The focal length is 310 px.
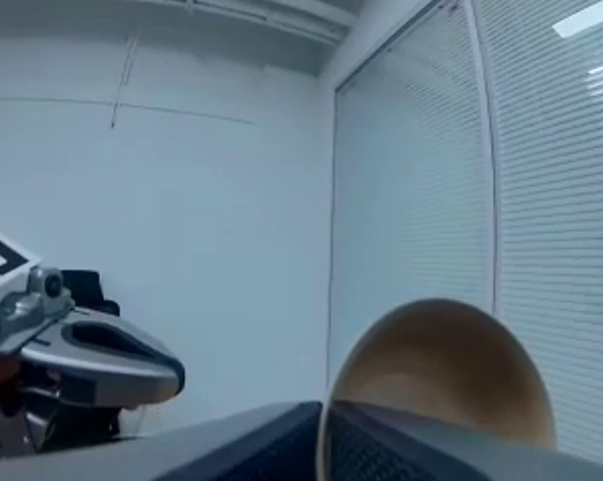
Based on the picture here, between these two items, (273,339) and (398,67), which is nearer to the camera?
(398,67)

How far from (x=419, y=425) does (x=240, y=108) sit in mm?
2083

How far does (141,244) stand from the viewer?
65.06 inches

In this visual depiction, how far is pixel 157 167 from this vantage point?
67.44 inches

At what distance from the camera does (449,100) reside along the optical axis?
1.006m

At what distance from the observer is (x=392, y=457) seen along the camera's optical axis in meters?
0.069

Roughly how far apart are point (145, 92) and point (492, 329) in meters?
2.143

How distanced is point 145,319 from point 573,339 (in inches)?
74.93

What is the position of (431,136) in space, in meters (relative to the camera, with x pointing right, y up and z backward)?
(0.499, 0.408, -1.094)

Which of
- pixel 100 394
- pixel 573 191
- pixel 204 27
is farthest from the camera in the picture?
pixel 204 27

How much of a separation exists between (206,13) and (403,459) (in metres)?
2.554

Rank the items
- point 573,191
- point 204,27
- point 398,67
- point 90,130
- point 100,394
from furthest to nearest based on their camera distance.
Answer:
point 204,27 → point 90,130 → point 398,67 → point 573,191 → point 100,394

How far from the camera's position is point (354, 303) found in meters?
1.544

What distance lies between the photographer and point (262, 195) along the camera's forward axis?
188.8cm

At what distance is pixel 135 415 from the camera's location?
5.164 feet

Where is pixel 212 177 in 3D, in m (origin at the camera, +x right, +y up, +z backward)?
(-0.540, 0.380, -1.807)

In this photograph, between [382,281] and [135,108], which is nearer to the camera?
[382,281]

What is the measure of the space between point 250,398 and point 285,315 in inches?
22.59

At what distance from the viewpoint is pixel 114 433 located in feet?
3.872

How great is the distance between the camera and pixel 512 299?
2.468ft

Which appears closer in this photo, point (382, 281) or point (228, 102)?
point (382, 281)

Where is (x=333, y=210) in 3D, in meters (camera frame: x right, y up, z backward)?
(0.194, 0.183, -1.814)

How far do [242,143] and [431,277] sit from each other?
1401mm
